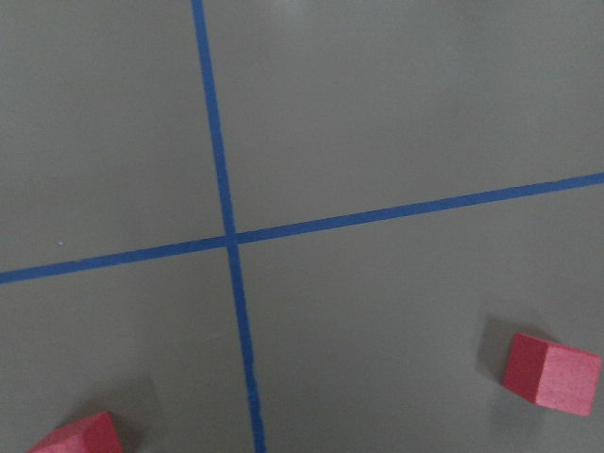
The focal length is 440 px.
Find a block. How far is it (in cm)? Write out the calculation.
Position in the image: (552, 375)
Opposite edges: (544, 406), (560, 344)
Size in the image = √((560 - 544)² + (406 - 344)²) = 64 px
Actual size ≈ 5.2 cm
Distance = focal length × actual size / size in the image = 440 × 5.2 / 64 = 35.8 cm
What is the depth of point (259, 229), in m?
0.40
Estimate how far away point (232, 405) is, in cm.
38.9
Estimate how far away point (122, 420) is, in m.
0.38
